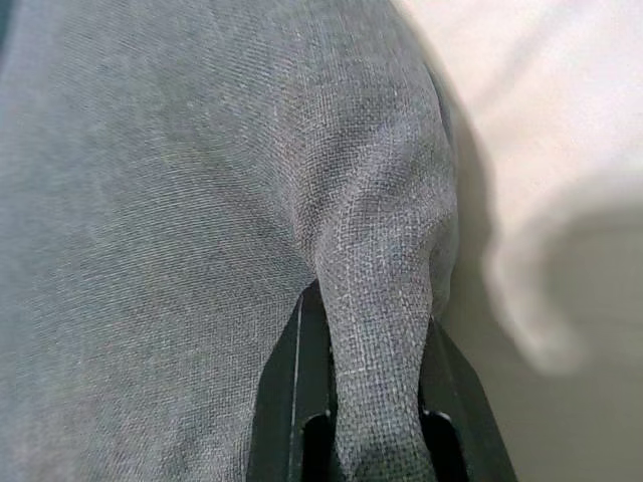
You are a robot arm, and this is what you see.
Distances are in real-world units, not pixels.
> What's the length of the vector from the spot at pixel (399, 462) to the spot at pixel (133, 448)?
Estimated: 3.2in.
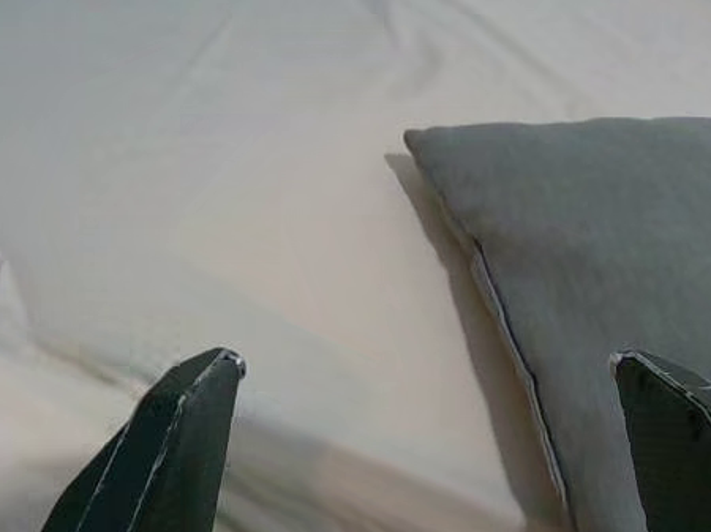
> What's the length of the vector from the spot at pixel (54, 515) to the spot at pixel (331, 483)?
Estimated: 14.0in.
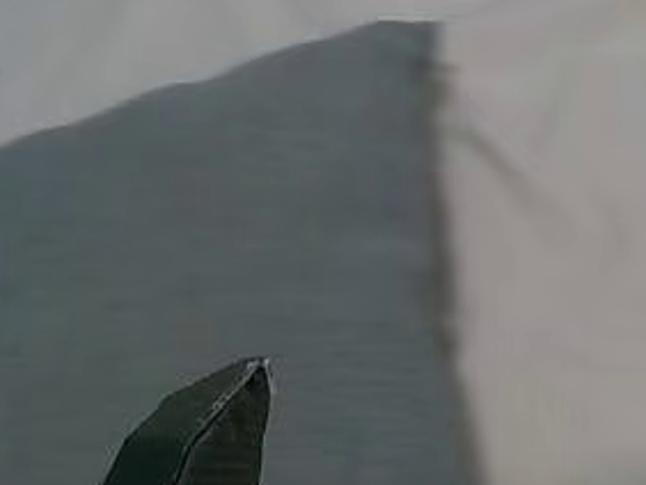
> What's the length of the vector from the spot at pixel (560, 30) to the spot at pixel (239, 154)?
Estimated: 8.3in.
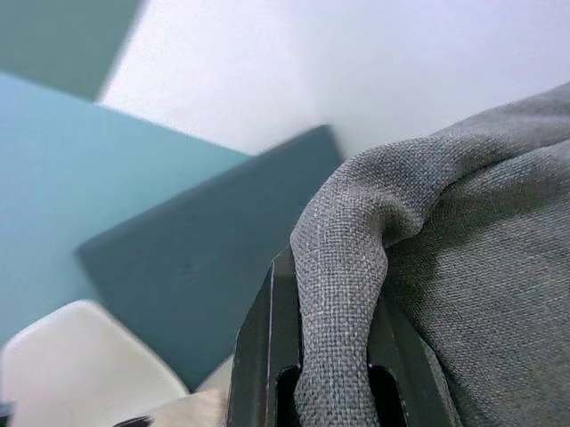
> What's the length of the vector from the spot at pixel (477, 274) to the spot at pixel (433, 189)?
Estimated: 0.9in.
